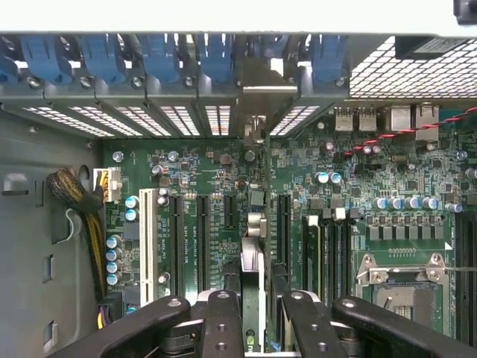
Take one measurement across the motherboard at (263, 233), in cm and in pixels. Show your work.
Real span ≈ 27.6 cm
Edge pixels: (107, 245), (461, 219)
Span in the image = √((461 - 107)² + (245 - 219)²) = 355 px
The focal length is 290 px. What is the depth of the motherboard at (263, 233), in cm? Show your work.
Distance from the camera = focal length · real span / span in the image = 290 · 27.6 / 355 = 22.5 cm
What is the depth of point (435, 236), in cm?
22.6
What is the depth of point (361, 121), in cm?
21.4
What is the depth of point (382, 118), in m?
0.212
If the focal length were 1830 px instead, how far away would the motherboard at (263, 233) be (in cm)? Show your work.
Distance from the camera = focal length · real span / span in the image = 1830 · 27.6 / 355 = 142.3 cm
